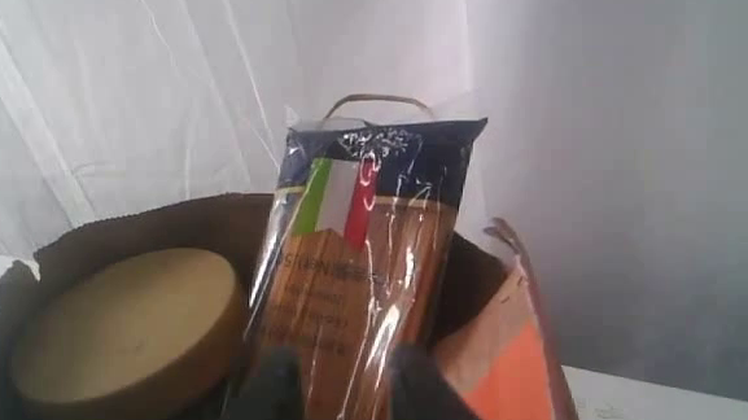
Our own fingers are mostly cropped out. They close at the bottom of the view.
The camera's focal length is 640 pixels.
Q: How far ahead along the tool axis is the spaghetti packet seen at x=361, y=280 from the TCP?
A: 11.9 centimeters
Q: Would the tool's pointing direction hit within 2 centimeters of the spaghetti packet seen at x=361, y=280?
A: No
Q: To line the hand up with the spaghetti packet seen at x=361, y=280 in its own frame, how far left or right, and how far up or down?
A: Right by 1.1 centimeters, down by 3.0 centimeters
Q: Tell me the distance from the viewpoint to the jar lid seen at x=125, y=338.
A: 24.7 centimeters
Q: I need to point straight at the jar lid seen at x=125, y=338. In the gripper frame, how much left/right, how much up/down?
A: Left by 8.0 centimeters, down by 5.3 centimeters
